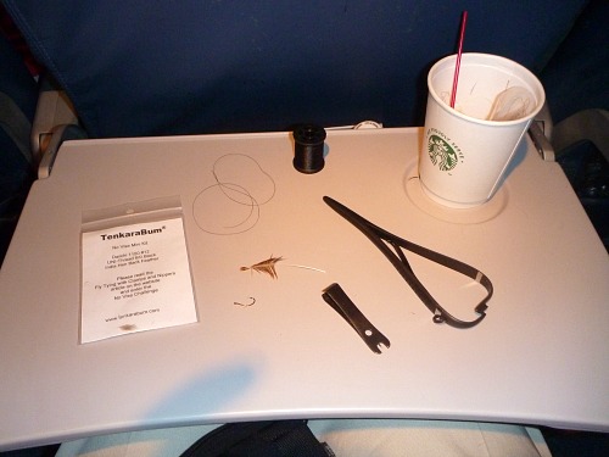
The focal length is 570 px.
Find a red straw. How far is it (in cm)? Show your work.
Position in the image: (458, 56)
Edge pixels: (452, 107), (465, 11)
Span in the image = √((465 − 452)² + (107 − 11)²) = 97 px
Actual span ≈ 6.5 cm
Distance from the camera = focal length × actual span ÷ span in the image = 570 × 6.5 ÷ 97 = 38.2 cm
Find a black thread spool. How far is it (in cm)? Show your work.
Position in the image: (308, 149)
Edge pixels: (308, 173), (309, 124)
Span in the image = √((309 − 308)² + (173 − 124)²) = 49 px
Actual span ≈ 3.5 cm
Distance from the camera = focal length × actual span ÷ span in the image = 570 × 3.5 ÷ 49 = 40.7 cm
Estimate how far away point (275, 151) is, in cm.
43.5
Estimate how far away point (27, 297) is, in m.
0.353
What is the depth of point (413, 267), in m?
0.370
